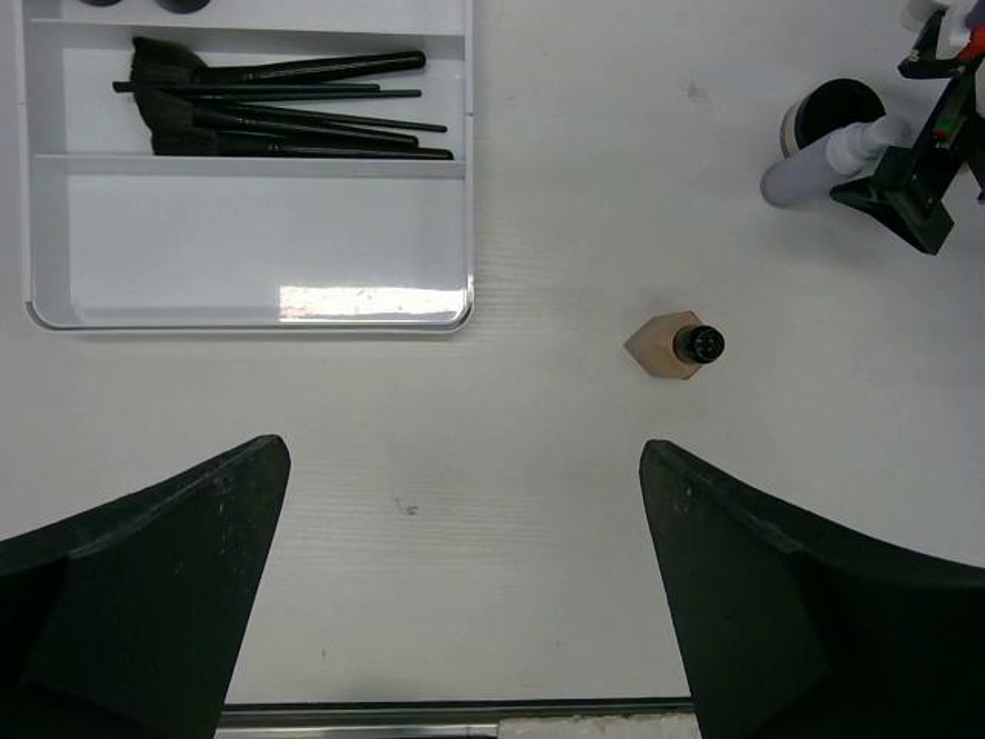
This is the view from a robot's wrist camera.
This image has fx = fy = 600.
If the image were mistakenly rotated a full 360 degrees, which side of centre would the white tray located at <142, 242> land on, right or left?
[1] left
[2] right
[1] left
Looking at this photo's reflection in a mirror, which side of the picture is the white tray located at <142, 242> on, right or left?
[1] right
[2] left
[1] right
